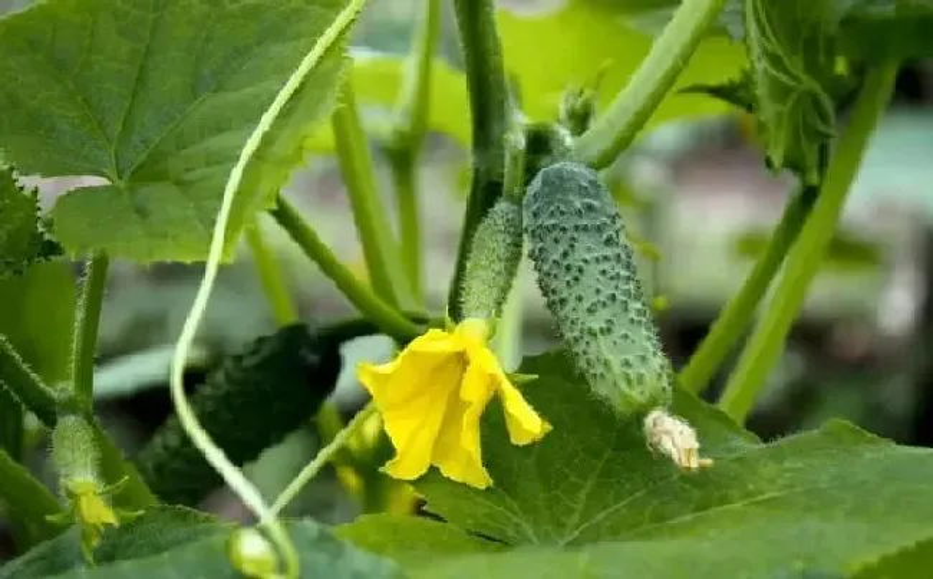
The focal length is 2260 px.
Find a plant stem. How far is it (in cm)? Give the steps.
Position in the image: (808, 247)
Edges: (734, 417), (889, 63)
Size in the image = sqrt((889 - 734)^2 + (417 - 63)^2) = 386 px
Real size: about 13.8 cm
Depth = focal length * real size / size in the image = 2260 * 13.8 / 386 = 80.8 cm
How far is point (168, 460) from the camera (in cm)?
75.6
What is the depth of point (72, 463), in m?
0.604
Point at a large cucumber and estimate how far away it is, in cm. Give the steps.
Position in the image: (603, 302)
Edges: (546, 167), (678, 466)
Size in the image = sqrt((678 - 546)^2 + (466 - 167)^2) = 327 px
Real size: about 8.9 cm
Depth = focal length * real size / size in the image = 2260 * 8.9 / 327 = 61.5 cm
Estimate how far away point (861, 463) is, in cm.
61.2
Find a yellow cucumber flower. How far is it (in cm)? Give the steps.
Position in the image: (447, 404)
Edges: (360, 364), (524, 444)
Size in the image = sqrt((524 - 360)^2 + (444 - 364)^2) = 182 px
Real size: about 4.9 cm
Depth = focal length * real size / size in the image = 2260 * 4.9 / 182 = 60.8 cm
